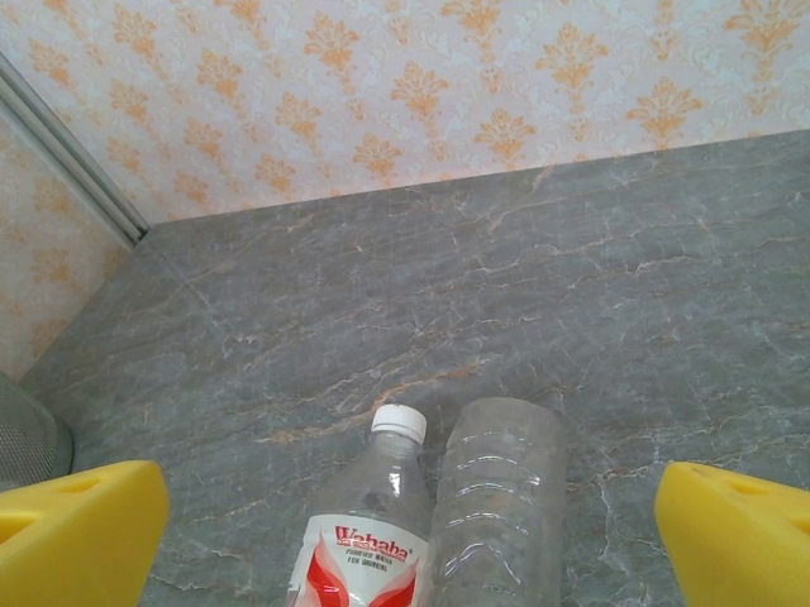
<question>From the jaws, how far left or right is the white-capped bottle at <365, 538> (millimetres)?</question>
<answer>21 to the left</answer>
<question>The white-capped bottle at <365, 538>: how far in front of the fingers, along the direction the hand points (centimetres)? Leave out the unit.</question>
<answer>8.8</answer>
